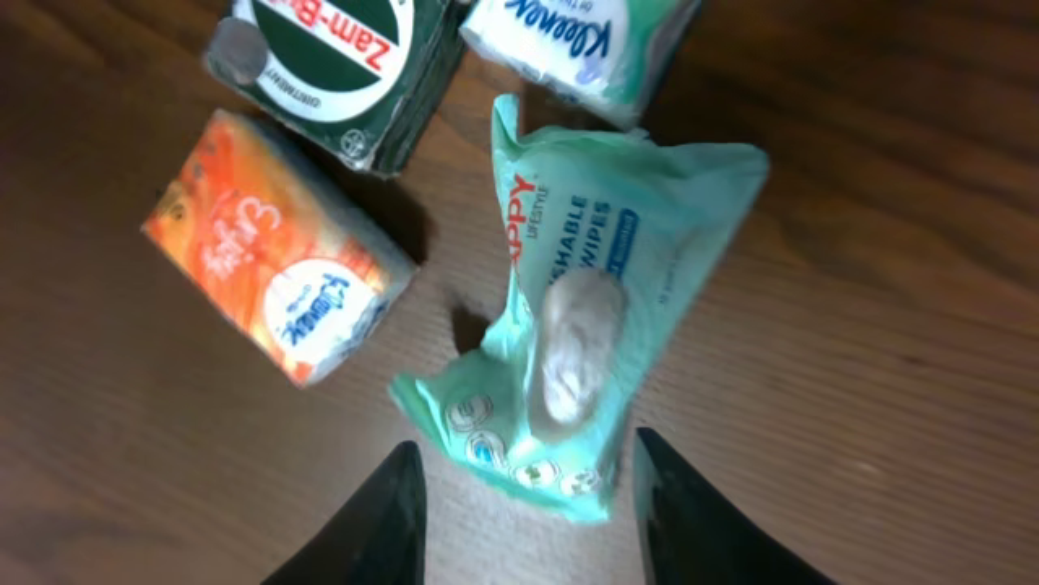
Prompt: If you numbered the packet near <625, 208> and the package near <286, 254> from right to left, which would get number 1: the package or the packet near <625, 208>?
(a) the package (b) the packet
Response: (b)

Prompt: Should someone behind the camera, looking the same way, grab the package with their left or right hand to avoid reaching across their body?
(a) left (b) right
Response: (a)

